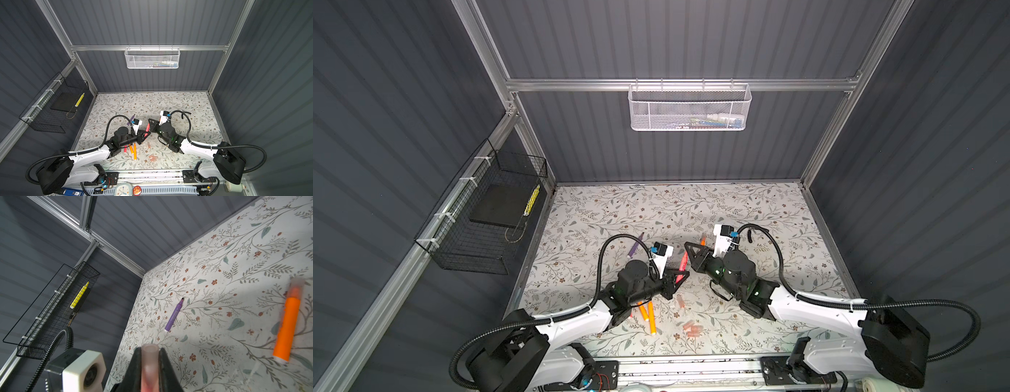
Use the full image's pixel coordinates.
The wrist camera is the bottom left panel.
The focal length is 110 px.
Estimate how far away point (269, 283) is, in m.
0.218
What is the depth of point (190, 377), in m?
0.253
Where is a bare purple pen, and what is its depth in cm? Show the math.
Location: (174, 314)
Opposite edges: (166, 331), (183, 297)
Apparent span = sqrt((183 - 166)**2 + (331 - 297)**2) = 38 px
Physical span ~ 12.1 cm
Depth = focal length * physical span / apparent span = 110 * 12.1 / 38 = 35.0 cm
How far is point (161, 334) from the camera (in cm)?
39.5
